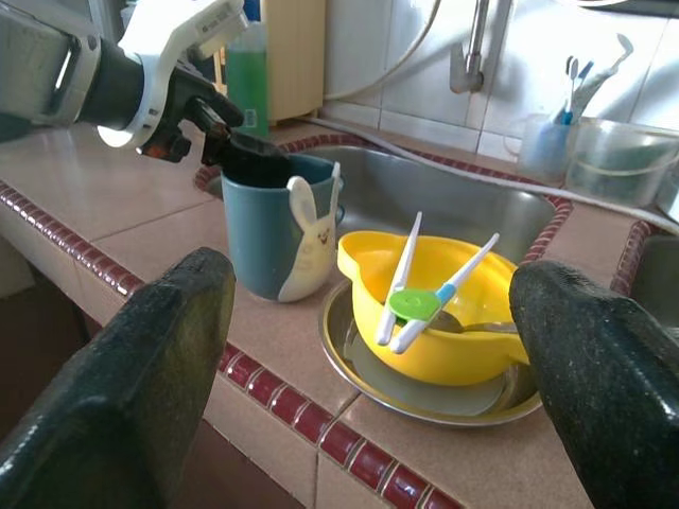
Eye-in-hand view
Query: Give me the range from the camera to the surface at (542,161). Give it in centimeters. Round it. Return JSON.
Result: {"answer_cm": 58}
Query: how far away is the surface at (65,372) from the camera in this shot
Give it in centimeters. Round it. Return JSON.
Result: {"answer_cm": 6}
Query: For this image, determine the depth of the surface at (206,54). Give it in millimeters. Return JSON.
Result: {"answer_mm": 237}
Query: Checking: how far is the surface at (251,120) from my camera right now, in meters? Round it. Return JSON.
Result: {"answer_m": 0.63}
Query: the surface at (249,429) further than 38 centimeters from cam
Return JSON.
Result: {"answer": false}
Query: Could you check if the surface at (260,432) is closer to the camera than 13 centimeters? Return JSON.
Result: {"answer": false}
